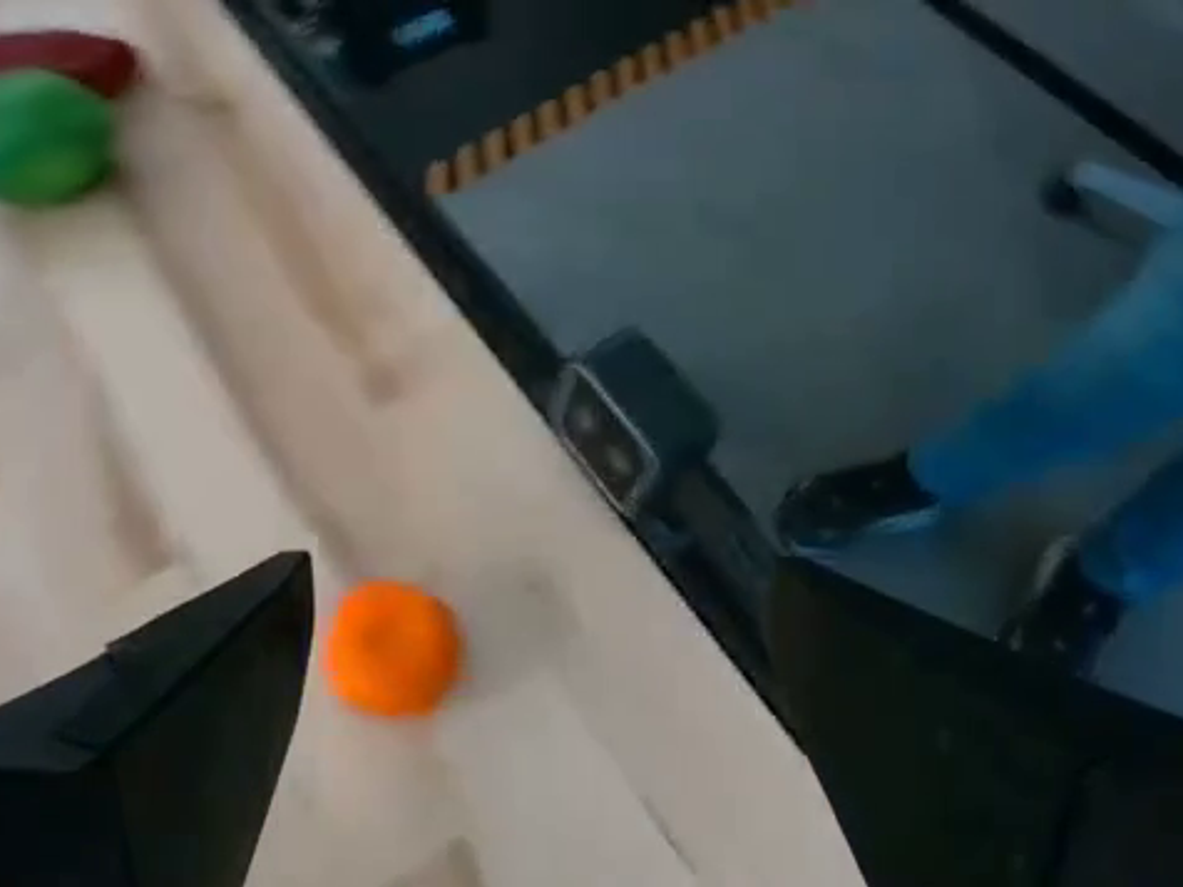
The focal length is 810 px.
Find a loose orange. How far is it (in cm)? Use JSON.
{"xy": [396, 649], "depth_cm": 23.8}
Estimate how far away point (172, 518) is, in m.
0.290
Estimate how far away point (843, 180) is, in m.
1.322
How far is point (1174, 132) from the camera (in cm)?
129.9
